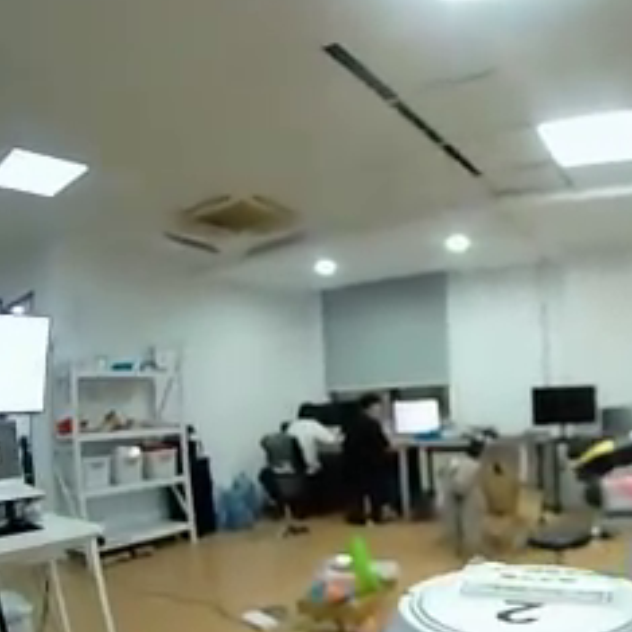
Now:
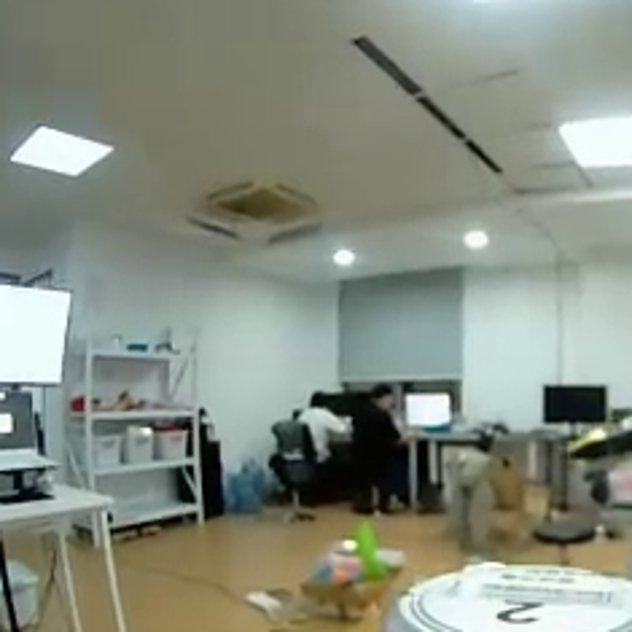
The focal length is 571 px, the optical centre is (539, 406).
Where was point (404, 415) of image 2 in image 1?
[393, 423]
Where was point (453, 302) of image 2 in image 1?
[437, 307]
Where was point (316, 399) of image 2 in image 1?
[303, 410]
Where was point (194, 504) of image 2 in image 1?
[187, 522]
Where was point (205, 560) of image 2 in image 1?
[200, 580]
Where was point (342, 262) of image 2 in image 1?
[324, 271]
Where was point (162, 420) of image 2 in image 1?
[150, 439]
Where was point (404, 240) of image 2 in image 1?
[385, 247]
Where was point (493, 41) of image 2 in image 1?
[467, 43]
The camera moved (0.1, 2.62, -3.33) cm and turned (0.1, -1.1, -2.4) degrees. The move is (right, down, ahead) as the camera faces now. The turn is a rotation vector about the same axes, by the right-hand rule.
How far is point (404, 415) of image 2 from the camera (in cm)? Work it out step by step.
In image 1: (393, 423)
Lens distortion: small
Corrected for the turn = (393, 423) rotated by (-0.1, 1.1, 2.4) degrees = (404, 418)
Shift in y = 418 - 415 = 3 px, too small to triangulate
Depth by eye ≈ 519.0 cm
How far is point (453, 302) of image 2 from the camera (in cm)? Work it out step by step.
In image 1: (437, 307)
Lens distortion: small
Corrected for the turn = (437, 307) rotated by (-0.1, 1.1, 2.4) degrees = (452, 304)
Shift in y = 304 - 302 = 2 px, too small to triangulate
Depth by eye ≈ 530.9 cm
